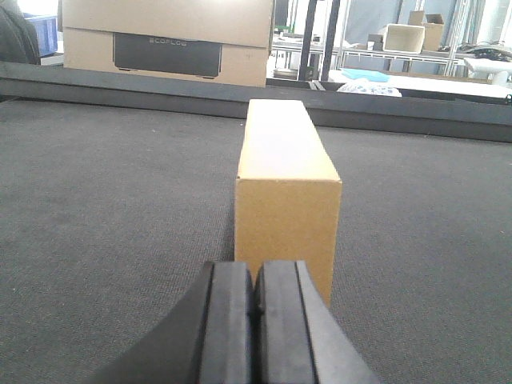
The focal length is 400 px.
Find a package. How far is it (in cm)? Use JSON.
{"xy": [287, 184], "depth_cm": 20.9}
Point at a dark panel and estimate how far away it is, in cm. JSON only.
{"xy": [166, 44], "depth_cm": 93.4}
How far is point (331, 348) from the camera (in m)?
0.082
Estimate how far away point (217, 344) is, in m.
0.082
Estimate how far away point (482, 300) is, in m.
0.369
